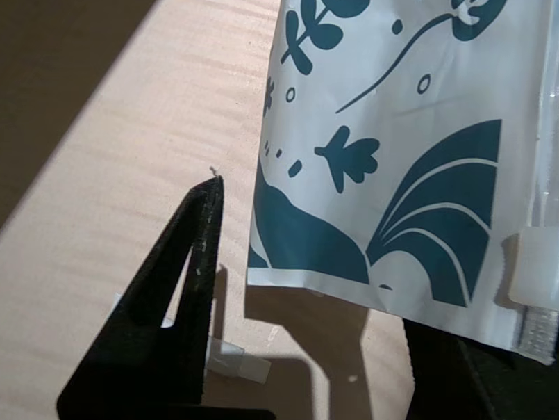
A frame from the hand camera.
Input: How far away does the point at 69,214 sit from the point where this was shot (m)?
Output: approximately 0.212 meters
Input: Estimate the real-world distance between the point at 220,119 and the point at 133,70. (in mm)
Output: approximately 56 millimeters
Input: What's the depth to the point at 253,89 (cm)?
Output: approximately 24.2 centimeters
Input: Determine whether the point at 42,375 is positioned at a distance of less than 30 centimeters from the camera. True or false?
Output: true
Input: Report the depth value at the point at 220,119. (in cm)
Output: approximately 23.4 centimeters
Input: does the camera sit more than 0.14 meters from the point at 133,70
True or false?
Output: true
